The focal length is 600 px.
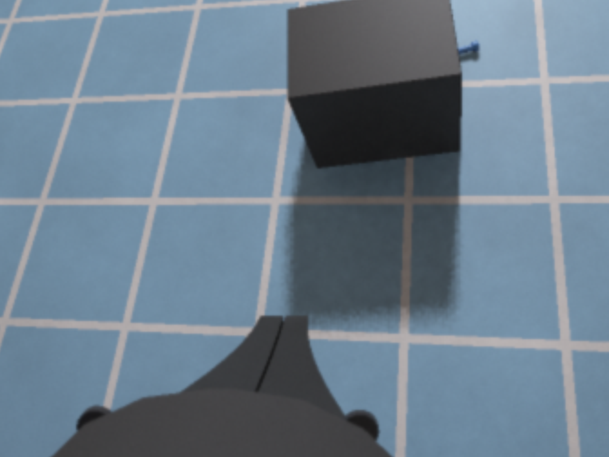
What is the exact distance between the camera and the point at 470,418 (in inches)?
8.50

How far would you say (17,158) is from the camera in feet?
1.021

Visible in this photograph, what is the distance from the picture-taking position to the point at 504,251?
23.6 cm

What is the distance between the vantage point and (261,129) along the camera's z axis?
0.935 ft

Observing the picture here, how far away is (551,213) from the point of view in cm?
23.8

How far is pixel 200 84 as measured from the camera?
30.4cm

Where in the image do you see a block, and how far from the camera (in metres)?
(376, 77), 0.216 metres

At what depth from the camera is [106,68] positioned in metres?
0.323
